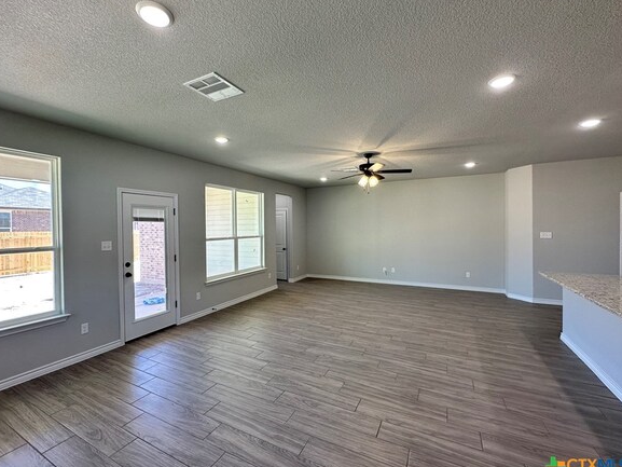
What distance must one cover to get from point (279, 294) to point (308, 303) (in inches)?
38.5

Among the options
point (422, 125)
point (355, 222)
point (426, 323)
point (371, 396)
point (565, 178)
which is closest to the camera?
point (371, 396)

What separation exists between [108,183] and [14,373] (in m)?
2.17

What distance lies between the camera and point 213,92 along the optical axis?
2.31 meters

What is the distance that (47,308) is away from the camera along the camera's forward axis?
2.92m

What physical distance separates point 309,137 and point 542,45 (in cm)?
229

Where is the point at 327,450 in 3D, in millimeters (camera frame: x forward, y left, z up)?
(1928, -103, -1469)

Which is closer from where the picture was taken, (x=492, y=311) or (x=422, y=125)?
(x=422, y=125)

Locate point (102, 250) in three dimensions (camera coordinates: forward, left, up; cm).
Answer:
(336, 258, -21)

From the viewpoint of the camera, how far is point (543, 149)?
14.3 feet

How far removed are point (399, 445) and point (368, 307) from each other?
3.37 meters

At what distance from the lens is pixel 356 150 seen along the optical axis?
13.7ft

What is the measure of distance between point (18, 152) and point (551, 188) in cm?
783

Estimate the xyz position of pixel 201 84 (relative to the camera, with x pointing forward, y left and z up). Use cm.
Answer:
(219, 88, 118)

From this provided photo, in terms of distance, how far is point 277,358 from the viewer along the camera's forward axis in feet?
10.7

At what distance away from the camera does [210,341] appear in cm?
372

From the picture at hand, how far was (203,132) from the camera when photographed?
329cm

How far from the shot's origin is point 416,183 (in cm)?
707

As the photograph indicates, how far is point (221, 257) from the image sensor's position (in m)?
5.44

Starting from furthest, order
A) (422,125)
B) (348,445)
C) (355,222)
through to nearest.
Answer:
(355,222) → (422,125) → (348,445)

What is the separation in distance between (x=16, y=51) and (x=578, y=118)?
488cm

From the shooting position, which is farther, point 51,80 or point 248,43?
point 51,80
